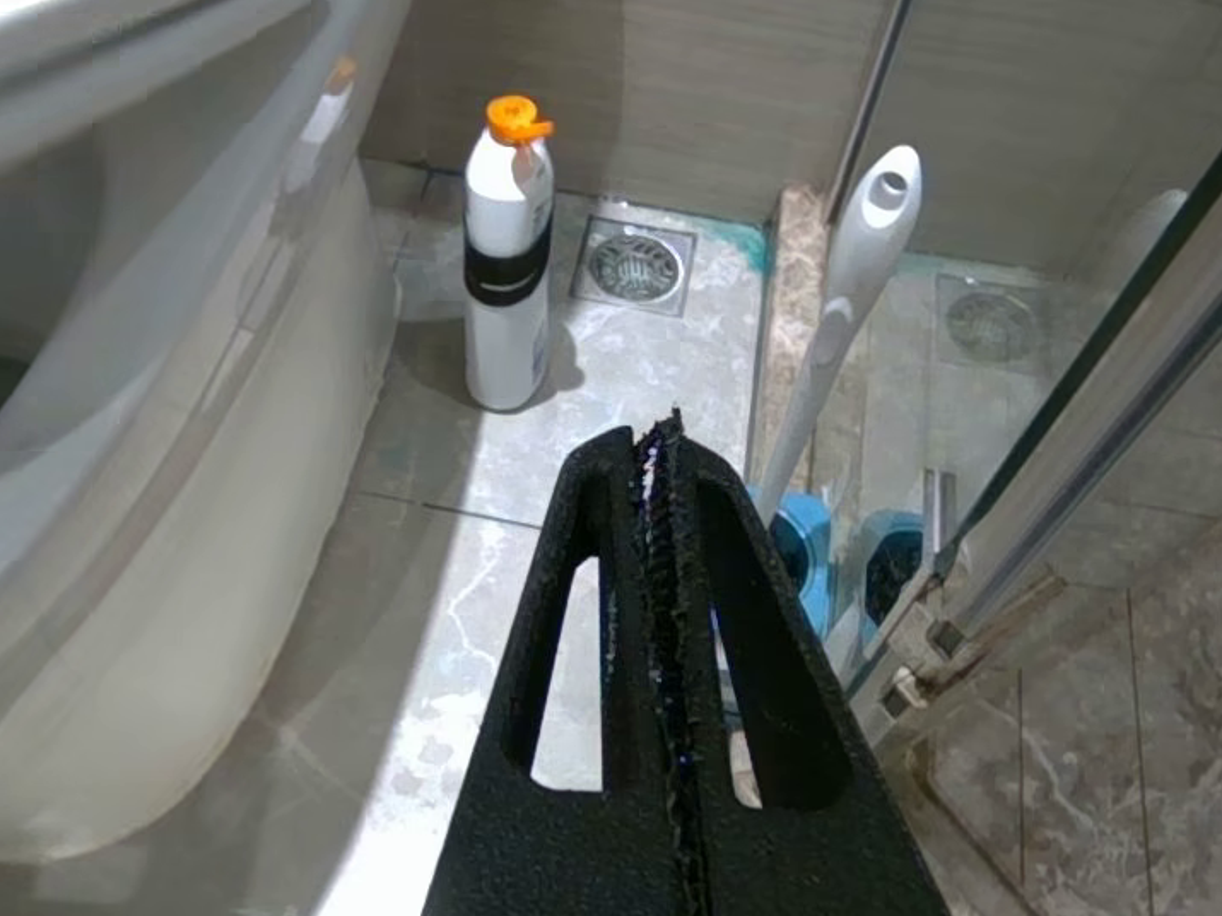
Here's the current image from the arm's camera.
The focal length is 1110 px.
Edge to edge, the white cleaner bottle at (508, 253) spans 6.1 cm.
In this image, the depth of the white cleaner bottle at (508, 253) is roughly 75.1 cm.
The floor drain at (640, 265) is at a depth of 99.2 cm.
